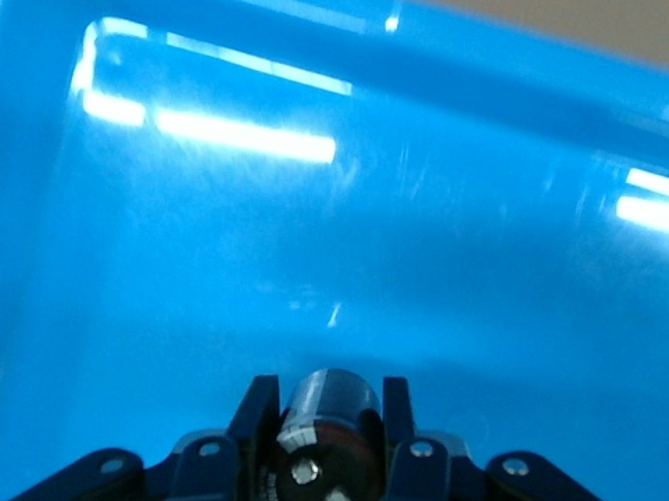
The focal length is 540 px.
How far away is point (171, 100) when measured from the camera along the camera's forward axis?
7.59 inches

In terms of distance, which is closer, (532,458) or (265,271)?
(532,458)

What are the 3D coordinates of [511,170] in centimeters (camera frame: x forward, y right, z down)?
(18.7, 6.3, -2.9)

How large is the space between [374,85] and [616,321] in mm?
121

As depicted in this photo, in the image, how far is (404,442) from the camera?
0.404 ft

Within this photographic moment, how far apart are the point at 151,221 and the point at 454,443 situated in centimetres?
12.9

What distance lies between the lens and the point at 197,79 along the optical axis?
191mm

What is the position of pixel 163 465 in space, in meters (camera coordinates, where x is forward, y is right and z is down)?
(0.125, -0.038, 0.048)

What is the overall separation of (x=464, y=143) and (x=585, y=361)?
0.297 feet

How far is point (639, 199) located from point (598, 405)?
0.251ft

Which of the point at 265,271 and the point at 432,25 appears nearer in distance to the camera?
the point at 432,25

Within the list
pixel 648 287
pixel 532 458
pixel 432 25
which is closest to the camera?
pixel 532 458

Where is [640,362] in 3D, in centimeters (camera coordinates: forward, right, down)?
(19.1, 11.1, 4.1)

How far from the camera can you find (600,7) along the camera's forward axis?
0.590 ft

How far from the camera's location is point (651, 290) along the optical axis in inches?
7.39

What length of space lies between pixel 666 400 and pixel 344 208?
137 mm

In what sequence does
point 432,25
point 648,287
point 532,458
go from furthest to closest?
1. point 648,287
2. point 432,25
3. point 532,458

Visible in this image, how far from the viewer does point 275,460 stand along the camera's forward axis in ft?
0.430

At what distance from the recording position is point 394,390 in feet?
0.497

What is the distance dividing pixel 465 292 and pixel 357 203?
5.0 cm

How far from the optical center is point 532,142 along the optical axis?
0.184 metres

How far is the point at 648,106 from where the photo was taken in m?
0.151
